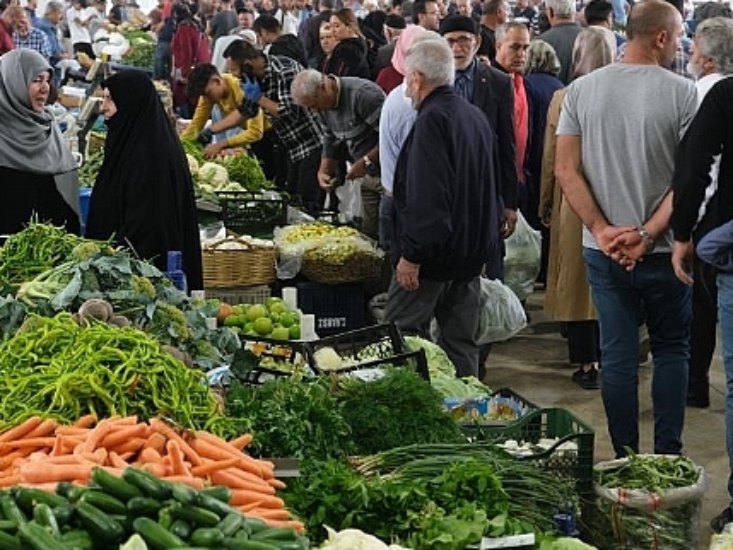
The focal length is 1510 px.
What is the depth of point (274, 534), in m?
3.162
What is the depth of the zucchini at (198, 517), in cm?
313.2
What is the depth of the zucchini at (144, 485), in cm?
320.3
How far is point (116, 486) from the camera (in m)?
3.203
